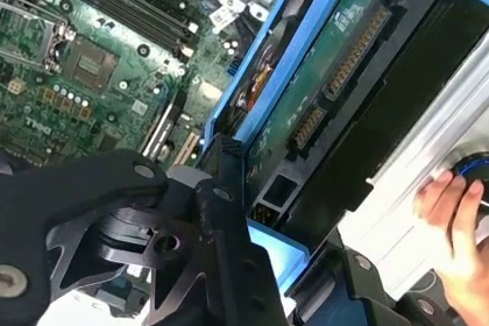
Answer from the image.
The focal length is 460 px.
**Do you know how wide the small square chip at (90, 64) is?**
Probably around 4.1cm.

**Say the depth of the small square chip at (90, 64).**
Close to 42.7cm.

